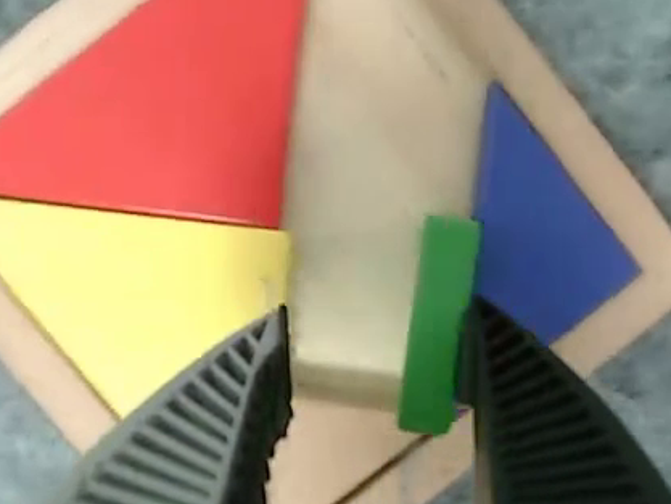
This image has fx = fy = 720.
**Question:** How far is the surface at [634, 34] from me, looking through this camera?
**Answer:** approximately 0.148 meters

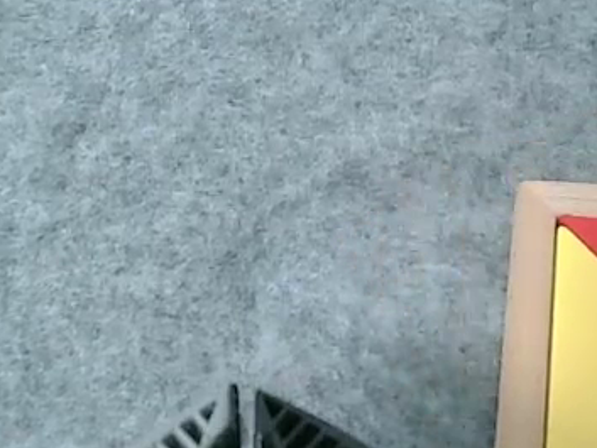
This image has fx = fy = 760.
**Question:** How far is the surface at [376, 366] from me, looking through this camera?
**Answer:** approximately 0.189 meters

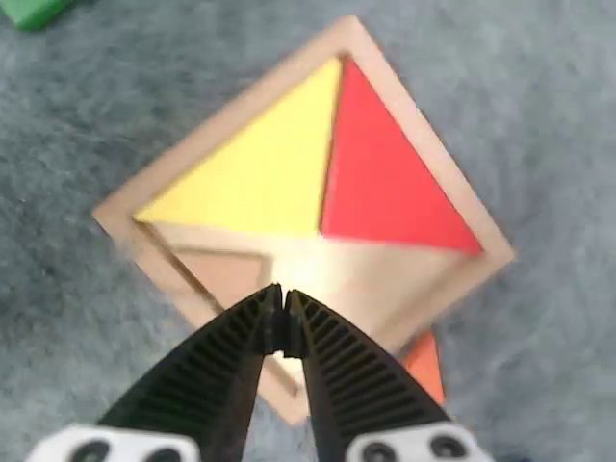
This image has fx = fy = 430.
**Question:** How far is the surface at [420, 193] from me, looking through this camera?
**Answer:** approximately 0.175 meters

